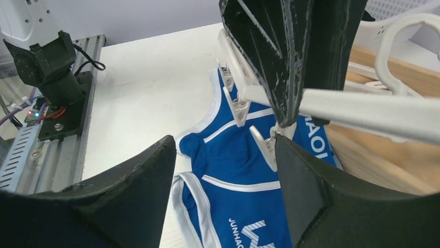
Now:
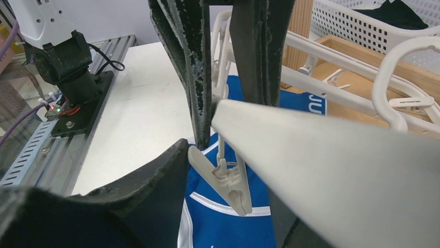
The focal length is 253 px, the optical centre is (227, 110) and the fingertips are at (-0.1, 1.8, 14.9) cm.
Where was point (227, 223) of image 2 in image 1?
[239, 199]
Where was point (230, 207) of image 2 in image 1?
[241, 185]
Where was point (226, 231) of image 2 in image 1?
[239, 206]
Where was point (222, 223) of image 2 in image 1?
[235, 199]
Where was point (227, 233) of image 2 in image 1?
[241, 207]
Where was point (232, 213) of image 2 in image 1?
[243, 190]
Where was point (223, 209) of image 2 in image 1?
[234, 187]
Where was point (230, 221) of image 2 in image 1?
[242, 197]
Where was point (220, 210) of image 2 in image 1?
[231, 188]
